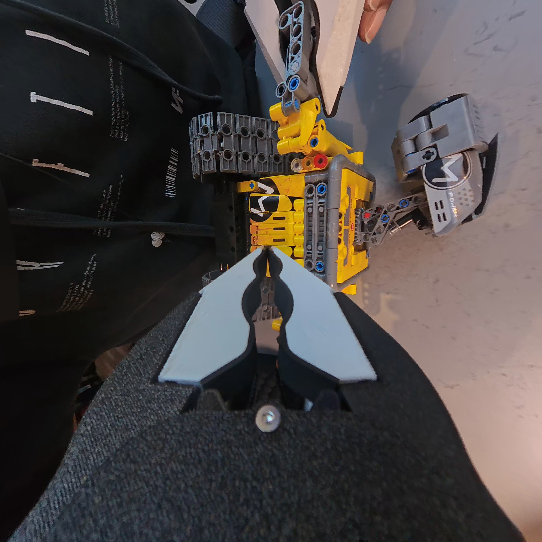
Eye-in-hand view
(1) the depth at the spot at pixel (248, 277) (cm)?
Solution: 10cm
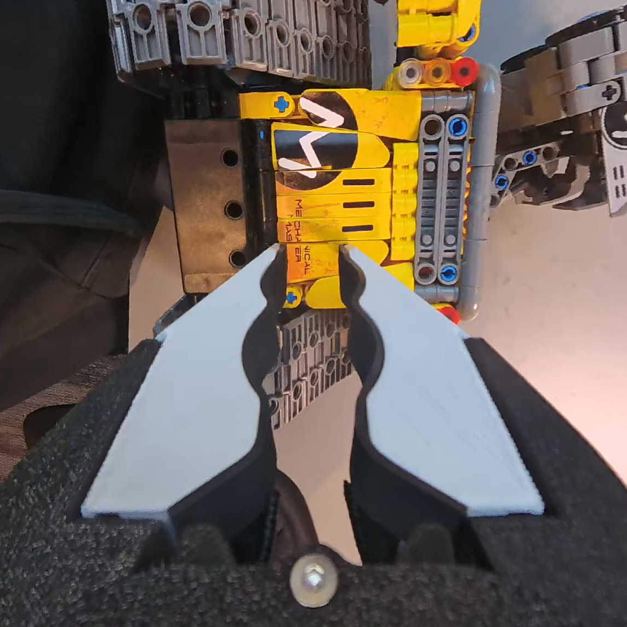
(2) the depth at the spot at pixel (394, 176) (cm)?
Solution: 14cm
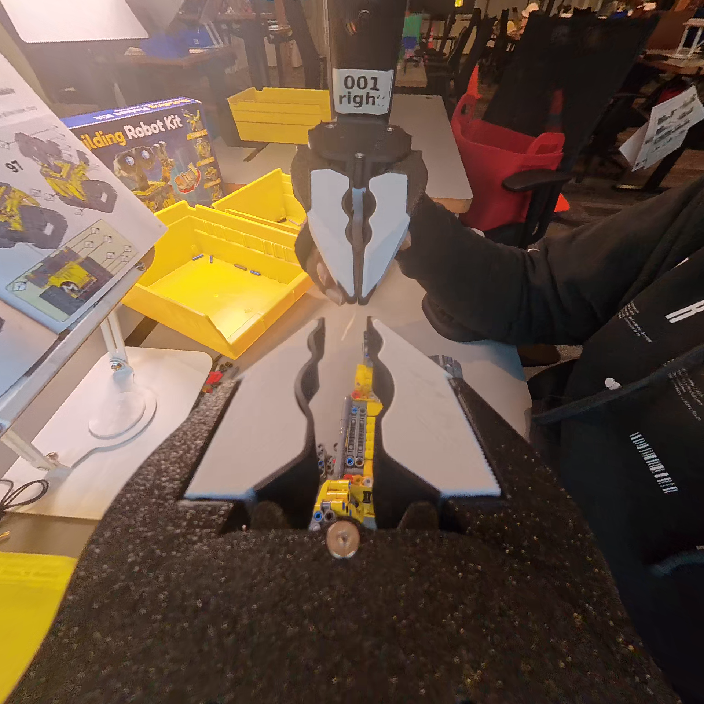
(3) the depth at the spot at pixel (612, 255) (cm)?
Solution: 32cm
